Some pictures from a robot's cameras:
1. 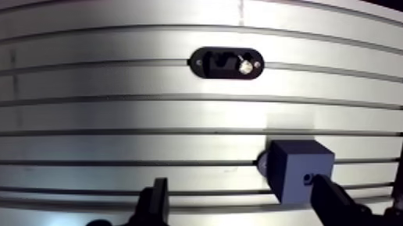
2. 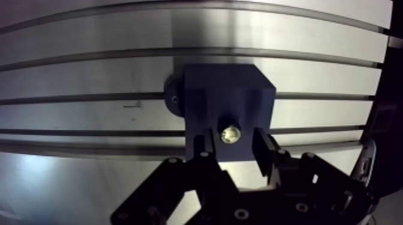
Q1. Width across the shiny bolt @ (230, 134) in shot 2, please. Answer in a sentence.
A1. The shiny bolt @ (230, 134) in shot 2 is approximately 16 mm in width.

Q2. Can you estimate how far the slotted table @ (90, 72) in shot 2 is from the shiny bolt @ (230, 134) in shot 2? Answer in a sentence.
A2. distance from the shiny bolt @ (230, 134) in shot 2 to the slotted table @ (90, 72) in shot 2 is roughly 167 mm

